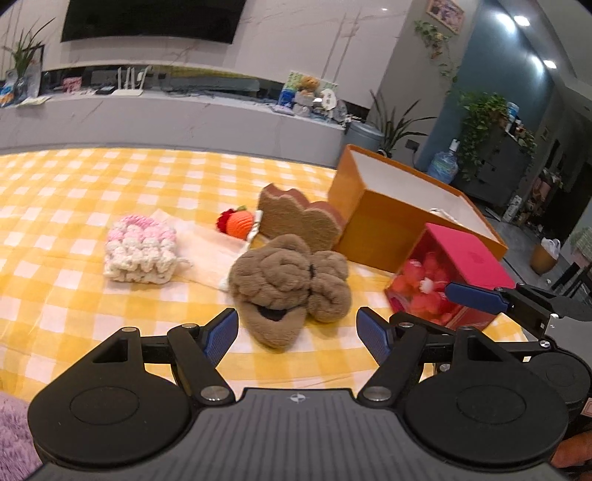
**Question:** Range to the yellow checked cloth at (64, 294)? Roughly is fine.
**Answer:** 0.21 metres

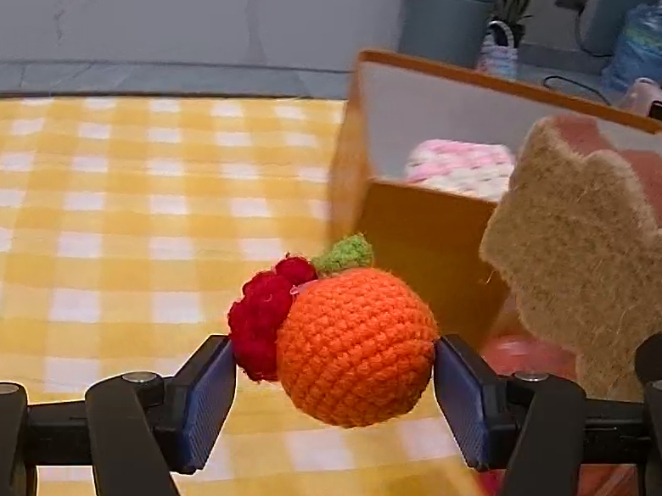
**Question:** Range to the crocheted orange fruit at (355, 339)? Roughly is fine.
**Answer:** 0.13 metres

